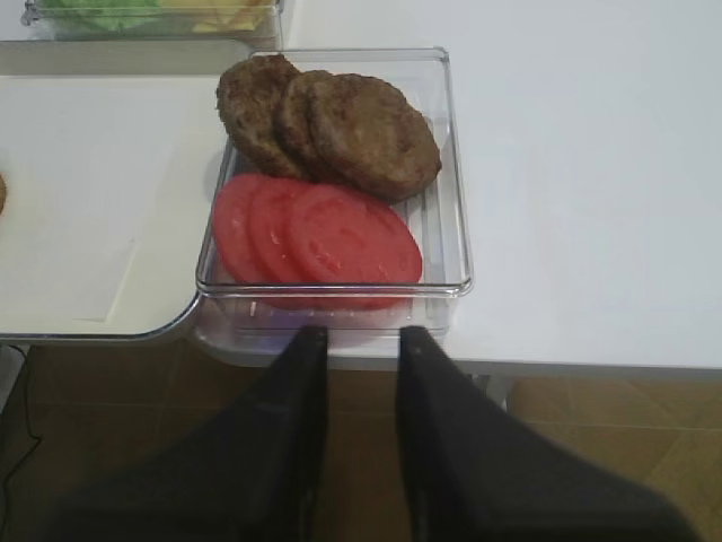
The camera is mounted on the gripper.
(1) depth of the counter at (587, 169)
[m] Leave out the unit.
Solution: 0.370
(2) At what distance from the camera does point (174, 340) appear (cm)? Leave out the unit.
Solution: 29.5
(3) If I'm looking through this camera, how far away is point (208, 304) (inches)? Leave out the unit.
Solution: 11.7
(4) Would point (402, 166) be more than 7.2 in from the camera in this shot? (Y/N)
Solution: Y
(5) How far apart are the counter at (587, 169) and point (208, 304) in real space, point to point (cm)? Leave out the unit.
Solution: 25.8
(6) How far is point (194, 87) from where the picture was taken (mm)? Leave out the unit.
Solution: 431
